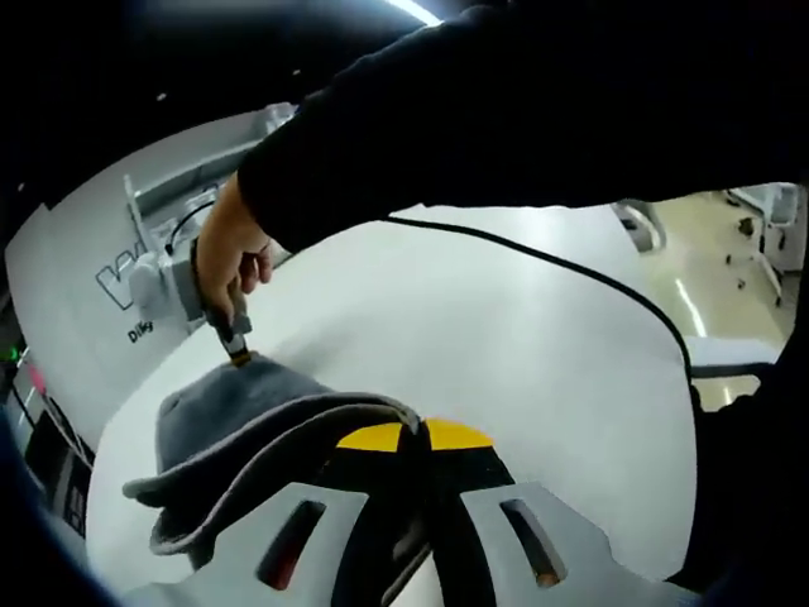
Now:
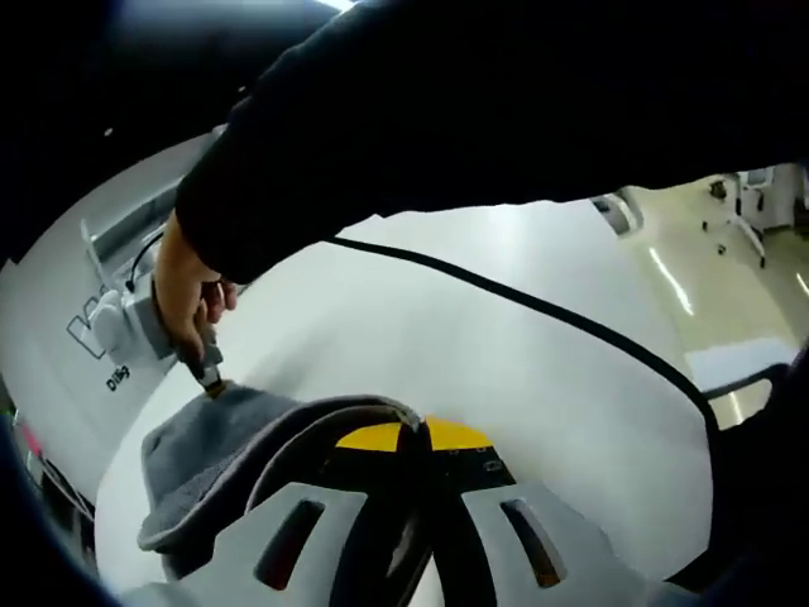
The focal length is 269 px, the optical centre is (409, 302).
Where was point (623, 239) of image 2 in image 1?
[645, 257]
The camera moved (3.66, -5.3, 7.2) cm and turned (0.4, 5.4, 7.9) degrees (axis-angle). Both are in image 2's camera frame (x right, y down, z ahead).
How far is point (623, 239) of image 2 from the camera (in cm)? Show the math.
Match in image 1: (645, 257)
Lens distortion: too large to triangulate
Depth by eye: about 61.2 cm
